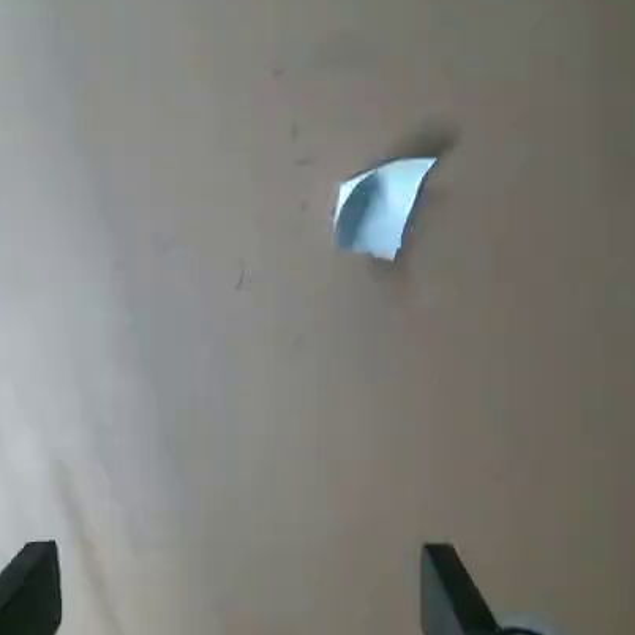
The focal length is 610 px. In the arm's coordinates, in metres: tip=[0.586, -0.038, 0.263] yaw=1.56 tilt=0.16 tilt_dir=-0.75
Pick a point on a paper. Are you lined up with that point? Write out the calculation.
Paper: pixel (376, 199)
Spot straight below the gripper: (308, 328)
Offset right in the image ≈ 0.042 m
Offset up in the image ≈ 0.084 m
Image right, in the arm's axes = (cos(yaw), sin(yaw)) = (cos(1.56), sin(1.56)) = (0.011, 1.000)
Image up, in the arm's axes = (-sin(yaw), cos(yaw)) = (-1.000, 0.011)
Move = offset right · image right + offset up · image up = 0.042 · (0.011, 1.000) + 0.084 · (-1.000, 0.011) = (-0.084, 0.043) m
Target = tip + move = (0.586, -0.038) + (-0.084, 0.043) = (0.502, 0.005) m
Distance to move = √((-0.084)² + 0.043²) = 0.094 m
Lined up (within 0.02 m)? 0.094 ≥ 0.02, so no
